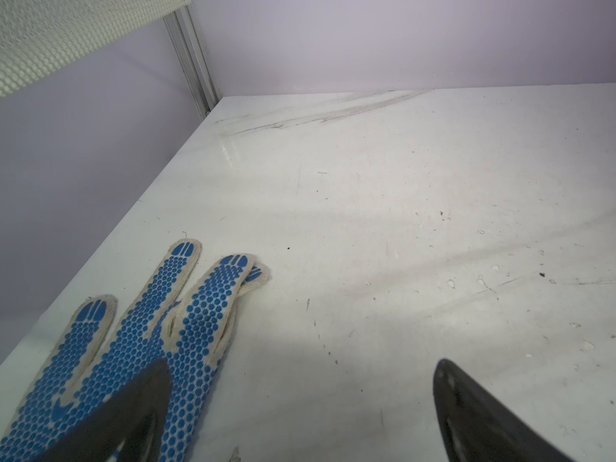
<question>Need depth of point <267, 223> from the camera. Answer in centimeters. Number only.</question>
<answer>23.2</answer>
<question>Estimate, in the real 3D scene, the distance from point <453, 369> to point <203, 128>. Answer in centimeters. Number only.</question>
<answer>37.9</answer>
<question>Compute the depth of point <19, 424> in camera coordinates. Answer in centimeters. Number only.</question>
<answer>14.8</answer>
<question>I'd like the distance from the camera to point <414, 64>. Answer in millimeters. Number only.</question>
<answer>367</answer>
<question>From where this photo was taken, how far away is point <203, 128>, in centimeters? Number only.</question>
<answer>36.0</answer>
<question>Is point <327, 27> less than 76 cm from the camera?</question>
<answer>Yes.</answer>
